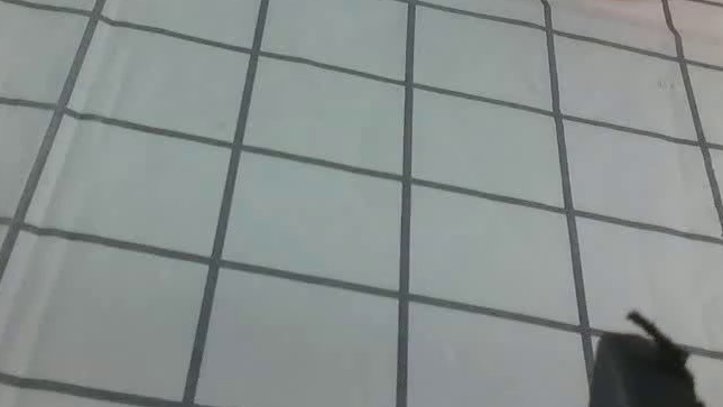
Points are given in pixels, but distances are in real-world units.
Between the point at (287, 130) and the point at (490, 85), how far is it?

Approx. 7.2 centimetres

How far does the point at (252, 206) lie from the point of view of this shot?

Approx. 26.1 centimetres

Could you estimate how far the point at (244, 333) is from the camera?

Approx. 23.6 centimetres

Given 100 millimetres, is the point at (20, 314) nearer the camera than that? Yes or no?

No

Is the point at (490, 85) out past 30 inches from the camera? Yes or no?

No

